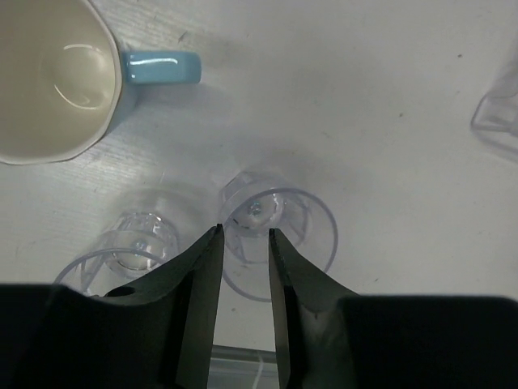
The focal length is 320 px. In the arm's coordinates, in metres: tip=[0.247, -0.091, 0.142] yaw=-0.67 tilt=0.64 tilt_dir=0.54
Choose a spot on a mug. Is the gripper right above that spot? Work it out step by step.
Mug: pixel (69, 83)
Spot straight below the gripper: (212, 173)
Error right in the image ≈ -0.103 m
Error up in the image ≈ 0.073 m
Image right, in the arm's axes = (cos(yaw), sin(yaw)) = (cos(-0.67), sin(-0.67)) = (0.784, -0.621)
Image up, in the arm's axes = (-sin(yaw), cos(yaw)) = (0.621, 0.784)
Move = error right × image right + error up × image up = -0.103 × (0.784, -0.621) + 0.073 × (0.621, 0.784) = (-0.035, 0.121) m
New position = tip + move = (0.247, -0.091) + (-0.035, 0.121) = (0.212, 0.030) m
Length of the move = √((-0.035)² + 0.121²) = 0.126 m
Lined up (within 0.02 m)? 0.126 ≥ 0.02, so no
